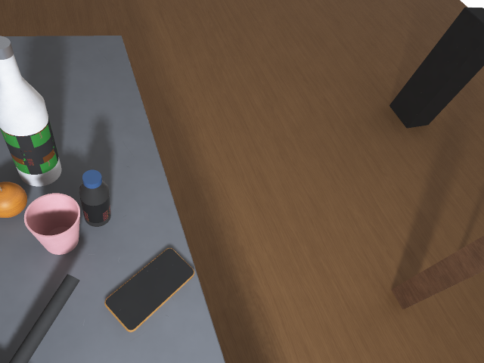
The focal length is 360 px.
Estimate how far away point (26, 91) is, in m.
0.563
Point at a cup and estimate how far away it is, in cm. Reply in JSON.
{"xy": [54, 221], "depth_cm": 66.1}
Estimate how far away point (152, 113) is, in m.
2.116
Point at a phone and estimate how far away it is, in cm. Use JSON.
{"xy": [149, 290], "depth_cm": 64.7}
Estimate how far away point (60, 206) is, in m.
0.637
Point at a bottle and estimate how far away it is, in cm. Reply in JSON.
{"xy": [94, 199], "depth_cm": 62.4}
